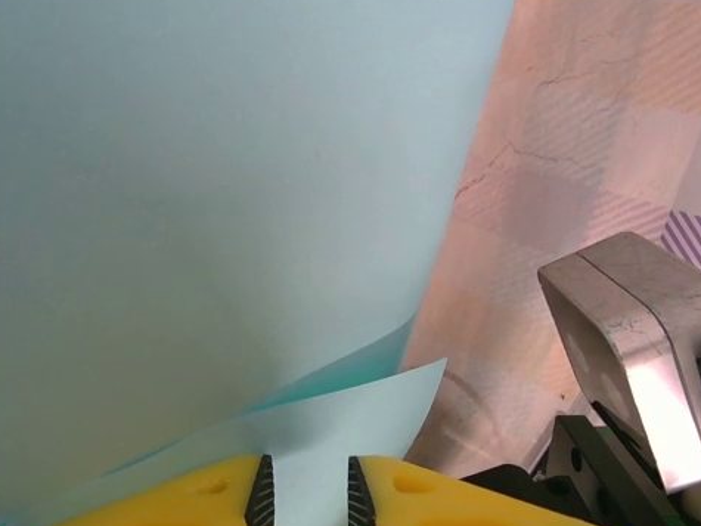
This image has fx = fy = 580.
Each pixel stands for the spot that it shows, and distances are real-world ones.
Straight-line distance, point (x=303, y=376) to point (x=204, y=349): 27 millimetres.
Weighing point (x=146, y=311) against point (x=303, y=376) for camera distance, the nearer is point (x=146, y=311).
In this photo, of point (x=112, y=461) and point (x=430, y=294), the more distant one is point (x=430, y=294).
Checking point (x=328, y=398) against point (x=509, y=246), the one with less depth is point (x=328, y=398).
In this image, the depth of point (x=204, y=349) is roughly 75 millimetres.
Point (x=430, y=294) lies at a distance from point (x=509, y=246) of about 47 millimetres.
